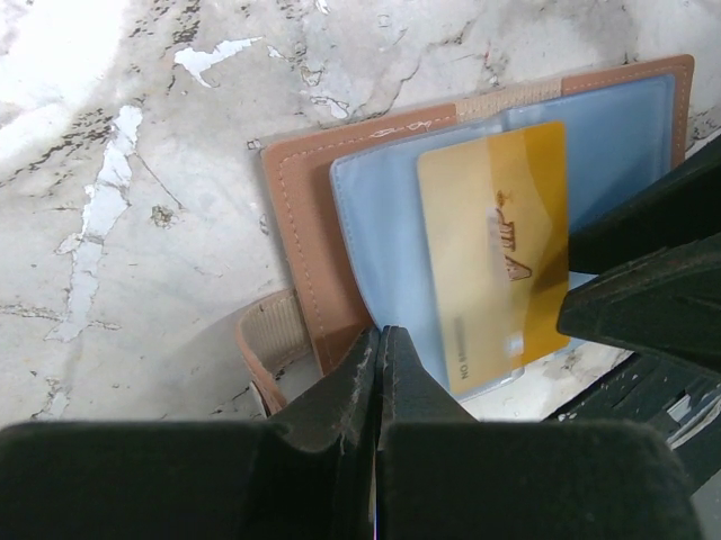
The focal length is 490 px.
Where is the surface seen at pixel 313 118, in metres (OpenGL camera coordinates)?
(-0.012, 0.041, -0.135)

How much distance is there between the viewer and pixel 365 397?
0.294ft

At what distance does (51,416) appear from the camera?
13.3 centimetres

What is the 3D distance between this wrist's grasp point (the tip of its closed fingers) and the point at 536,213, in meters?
0.065

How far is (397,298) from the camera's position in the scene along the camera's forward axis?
0.148 meters

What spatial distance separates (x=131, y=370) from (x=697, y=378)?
0.874 ft

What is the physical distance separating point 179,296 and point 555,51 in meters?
0.139

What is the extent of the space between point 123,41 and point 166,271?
0.055 m

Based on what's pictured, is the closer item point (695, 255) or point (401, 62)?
point (695, 255)

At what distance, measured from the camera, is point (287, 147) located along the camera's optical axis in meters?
0.131

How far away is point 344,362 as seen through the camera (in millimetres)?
111

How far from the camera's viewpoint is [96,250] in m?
0.125

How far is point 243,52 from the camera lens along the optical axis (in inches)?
4.89

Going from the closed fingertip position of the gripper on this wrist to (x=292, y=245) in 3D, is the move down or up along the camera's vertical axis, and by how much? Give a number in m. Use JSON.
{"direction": "up", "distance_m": 0.027}

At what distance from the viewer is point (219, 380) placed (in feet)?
0.480

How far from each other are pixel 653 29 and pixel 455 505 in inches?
7.82

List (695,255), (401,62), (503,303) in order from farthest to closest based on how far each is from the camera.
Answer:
(503,303) > (401,62) > (695,255)

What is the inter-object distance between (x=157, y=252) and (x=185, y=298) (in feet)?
0.047

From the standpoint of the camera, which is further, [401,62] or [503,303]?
[503,303]

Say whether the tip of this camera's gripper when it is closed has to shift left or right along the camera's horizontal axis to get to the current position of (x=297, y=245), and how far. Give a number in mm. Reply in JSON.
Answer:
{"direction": "left", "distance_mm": 25}

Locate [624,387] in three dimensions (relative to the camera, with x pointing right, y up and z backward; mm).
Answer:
(127, -57, -221)

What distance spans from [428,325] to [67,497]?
12.9cm

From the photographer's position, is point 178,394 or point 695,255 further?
point 178,394

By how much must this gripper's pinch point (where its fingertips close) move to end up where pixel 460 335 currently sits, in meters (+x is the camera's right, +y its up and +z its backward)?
(0.026, -0.002, -0.012)

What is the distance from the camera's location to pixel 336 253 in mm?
141

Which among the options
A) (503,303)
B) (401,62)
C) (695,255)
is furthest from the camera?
(503,303)

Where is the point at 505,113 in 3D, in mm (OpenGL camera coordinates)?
(45, 49, -148)
